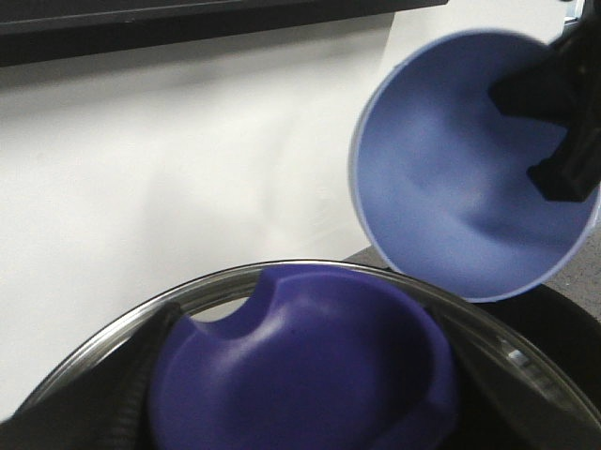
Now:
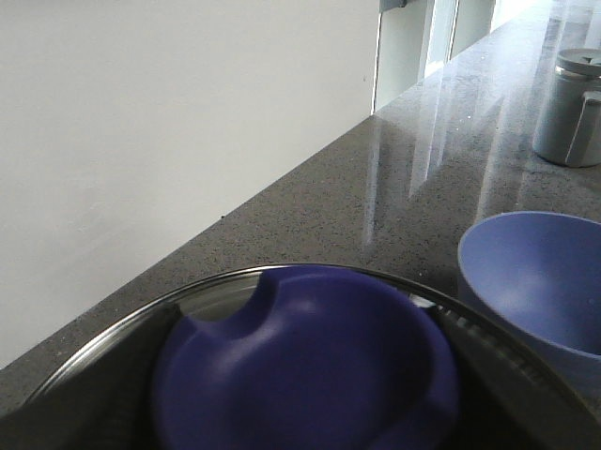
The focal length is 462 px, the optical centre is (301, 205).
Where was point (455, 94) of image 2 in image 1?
out of view
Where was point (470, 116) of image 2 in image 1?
out of view
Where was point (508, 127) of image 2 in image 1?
out of view
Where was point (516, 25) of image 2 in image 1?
out of view
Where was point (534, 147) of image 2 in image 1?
out of view
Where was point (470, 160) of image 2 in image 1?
out of view
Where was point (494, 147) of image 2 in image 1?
out of view
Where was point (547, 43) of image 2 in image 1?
out of view
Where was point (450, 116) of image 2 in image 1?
out of view
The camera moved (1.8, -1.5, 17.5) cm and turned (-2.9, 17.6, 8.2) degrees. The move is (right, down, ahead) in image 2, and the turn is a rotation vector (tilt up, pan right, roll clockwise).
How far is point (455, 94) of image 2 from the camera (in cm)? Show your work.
Match in image 1: out of view, so can't triangulate
Estimated depth: about 82.7 cm
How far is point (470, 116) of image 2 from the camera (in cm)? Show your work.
Match in image 1: out of view, so can't triangulate
Estimated depth: about 73.9 cm
